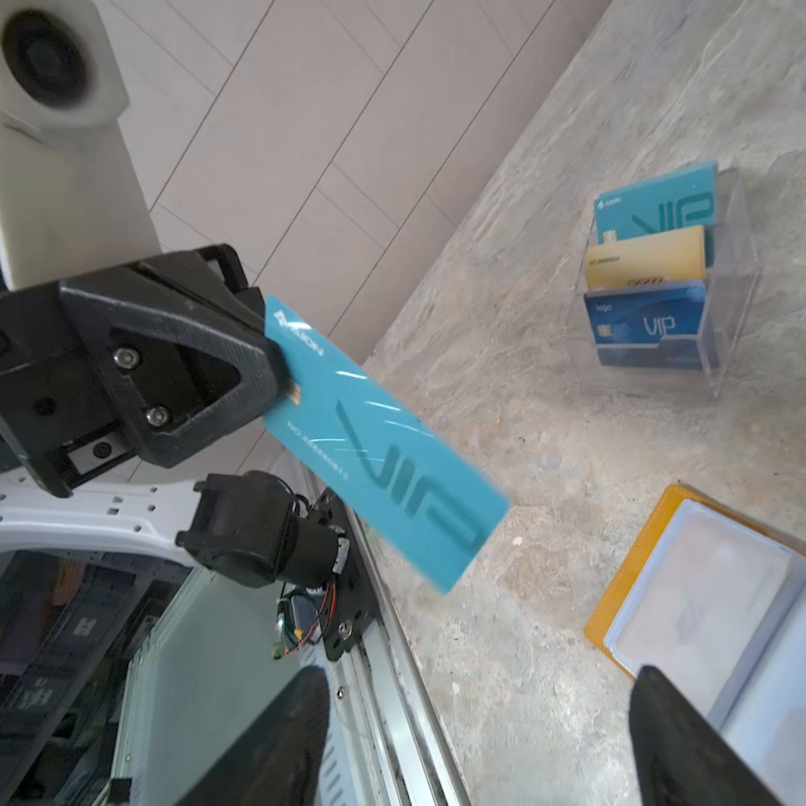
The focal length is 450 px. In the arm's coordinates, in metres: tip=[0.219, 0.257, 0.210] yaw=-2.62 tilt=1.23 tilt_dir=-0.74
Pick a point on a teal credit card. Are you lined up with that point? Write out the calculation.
Teal credit card: at (432, 505)
Spot straight below the gripper: (737, 752)
Error right in the picture ≈ -0.013 m
Error up in the picture ≈ 0.046 m
Picture right, in the arm's axes = (cos(yaw), sin(yaw)) = (cos(-2.62), sin(-2.62)) = (-0.867, -0.498)
Picture up, in the arm's axes = (-sin(yaw), cos(yaw)) = (0.498, -0.867)
Move = error right × picture right + error up × picture up = -0.013 × (-0.867, -0.498) + 0.046 × (0.498, -0.867) = (0.034, -0.033) m
Target = tip + move = (0.219, 0.257) + (0.034, -0.033) = (0.253, 0.224) m
Distance to move = √(0.034² + (-0.033)²) = 0.047 m
Lined up (within 0.02 m)? 0.047 ≥ 0.02, so no
